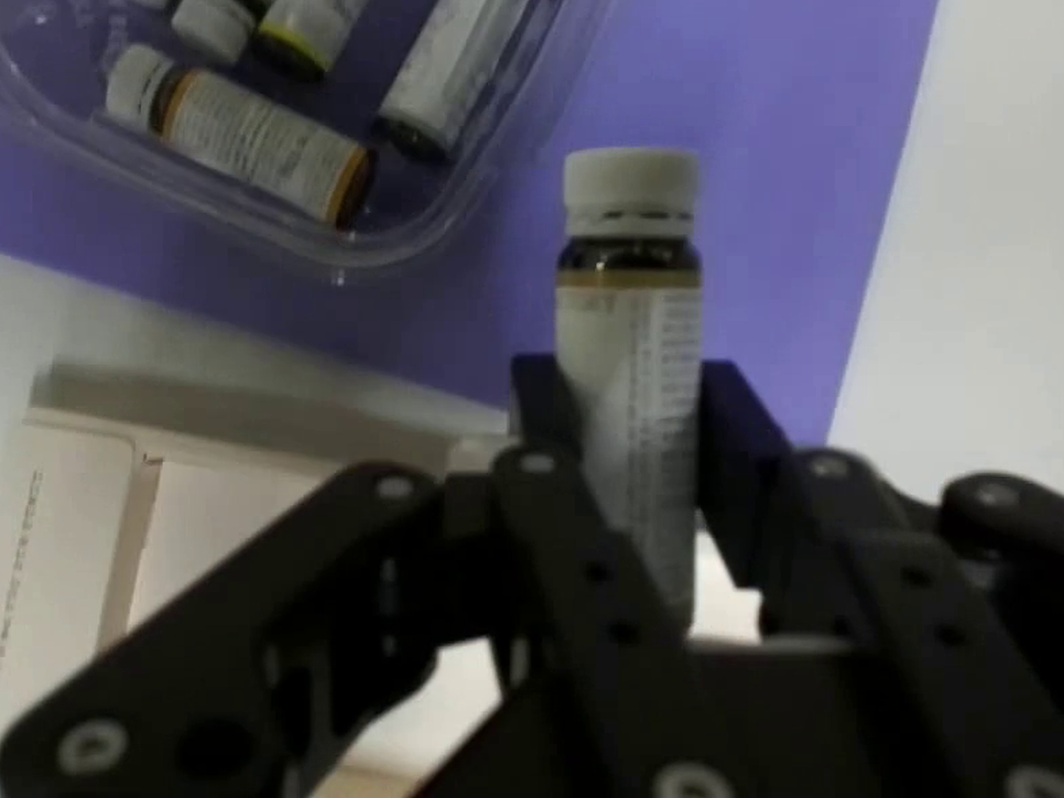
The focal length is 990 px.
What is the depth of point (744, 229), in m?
0.316
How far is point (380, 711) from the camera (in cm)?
11.8
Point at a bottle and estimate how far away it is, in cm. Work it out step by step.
Location: (630, 358)
Edge pixels: (570, 385), (699, 389)
Span in pixels = sqrt((699 - 570)**2 + (389 - 385)**2) = 129 px
Actual span ~ 2.0 cm
Distance = focal length * actual span / span in pixels = 990 * 2.0 / 129 = 15.3 cm
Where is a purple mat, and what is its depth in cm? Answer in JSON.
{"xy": [769, 41], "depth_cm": 32.3}
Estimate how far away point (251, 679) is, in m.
0.089
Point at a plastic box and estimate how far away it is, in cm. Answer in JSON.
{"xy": [344, 255], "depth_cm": 30.7}
